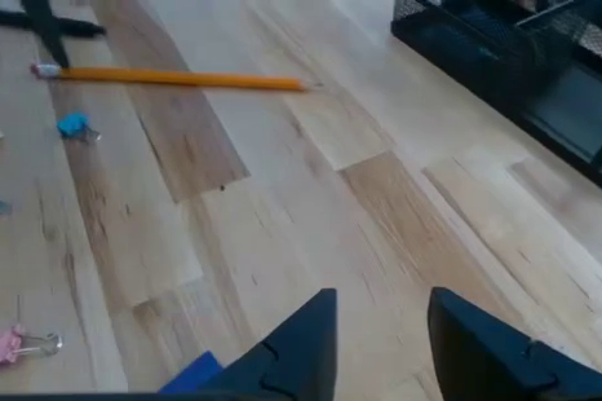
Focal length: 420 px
[INFO] end effector lateral offset to the pink binder clip (cm; count left as positive): +15.2
[INFO] end effector lateral offset to the orange pencil (cm; count left as positive): +16.6
[INFO] gripper-frame vertical shift to the orange pencil (cm; positive means down): -5.7
[INFO] fingertip plane to the pink binder clip (cm): 4.9
[INFO] fingertips to the orange pencil along approach axis (cm): 20.0
[INFO] the pink binder clip above/below tool axis (wrist cam) (cm; positive means down): +4.9
